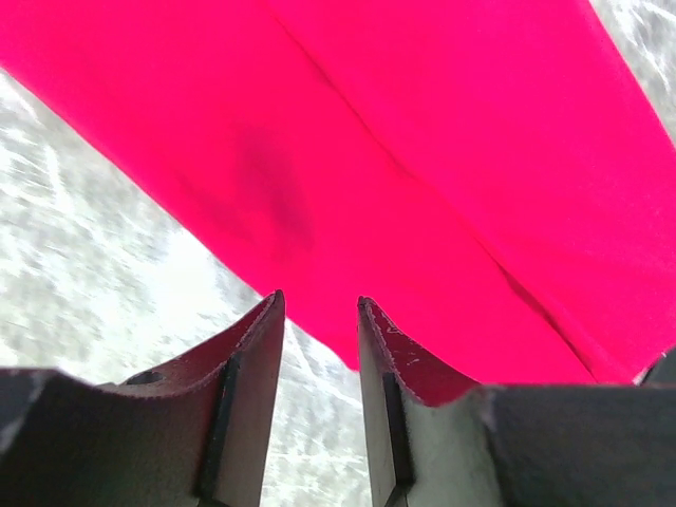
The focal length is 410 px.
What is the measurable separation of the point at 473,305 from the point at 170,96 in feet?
0.624

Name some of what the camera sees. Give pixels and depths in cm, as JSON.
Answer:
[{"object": "cloth", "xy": [401, 169], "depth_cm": 20.8}]

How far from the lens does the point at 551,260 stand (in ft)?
0.770

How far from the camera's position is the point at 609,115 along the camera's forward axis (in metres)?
0.217

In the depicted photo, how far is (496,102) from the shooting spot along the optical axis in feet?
0.673

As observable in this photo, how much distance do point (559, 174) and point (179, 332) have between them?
0.219m

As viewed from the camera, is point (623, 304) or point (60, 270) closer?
point (60, 270)

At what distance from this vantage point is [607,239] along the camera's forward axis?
0.237 meters

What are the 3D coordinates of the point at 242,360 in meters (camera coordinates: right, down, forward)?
(-0.020, 0.022, 0.088)

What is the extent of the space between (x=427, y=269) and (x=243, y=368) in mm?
154

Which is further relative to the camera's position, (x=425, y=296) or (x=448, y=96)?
(x=425, y=296)

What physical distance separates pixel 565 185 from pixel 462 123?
0.070m

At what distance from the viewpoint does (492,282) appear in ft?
0.767

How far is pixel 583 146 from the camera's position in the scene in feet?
0.719

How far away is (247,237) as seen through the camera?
0.204 metres

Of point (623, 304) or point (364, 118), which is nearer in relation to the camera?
point (364, 118)

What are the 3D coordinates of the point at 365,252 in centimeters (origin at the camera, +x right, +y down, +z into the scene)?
(1.5, -0.2, 21.7)

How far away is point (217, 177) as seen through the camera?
0.634ft
